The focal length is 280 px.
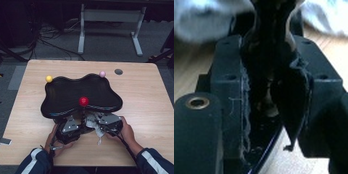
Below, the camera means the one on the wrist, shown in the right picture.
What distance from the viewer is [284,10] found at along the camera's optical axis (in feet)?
0.24

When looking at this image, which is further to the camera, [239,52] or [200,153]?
[239,52]

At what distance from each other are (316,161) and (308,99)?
0.05 m

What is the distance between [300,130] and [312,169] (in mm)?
40

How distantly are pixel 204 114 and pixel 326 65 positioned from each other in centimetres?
4.0

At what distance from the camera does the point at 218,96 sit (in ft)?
0.26

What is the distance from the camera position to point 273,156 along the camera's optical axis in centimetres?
11.2

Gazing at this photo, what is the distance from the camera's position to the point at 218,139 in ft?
0.21

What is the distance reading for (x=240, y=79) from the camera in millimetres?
79

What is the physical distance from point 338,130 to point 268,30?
33 mm

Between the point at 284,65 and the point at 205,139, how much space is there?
36 millimetres

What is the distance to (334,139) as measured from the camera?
8.0 centimetres

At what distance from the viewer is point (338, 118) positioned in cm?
7.7

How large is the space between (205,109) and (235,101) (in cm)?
1.1

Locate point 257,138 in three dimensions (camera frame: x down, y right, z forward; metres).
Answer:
(0.018, -0.001, 0.102)

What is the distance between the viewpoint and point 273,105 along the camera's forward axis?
97 mm

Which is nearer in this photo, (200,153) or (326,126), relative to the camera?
(200,153)

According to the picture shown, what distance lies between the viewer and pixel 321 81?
0.254 feet

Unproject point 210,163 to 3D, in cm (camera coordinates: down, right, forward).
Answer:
(1.5, -1.0, 5.6)

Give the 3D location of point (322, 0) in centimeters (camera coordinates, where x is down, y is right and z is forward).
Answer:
(-4.5, 3.2, 14.7)
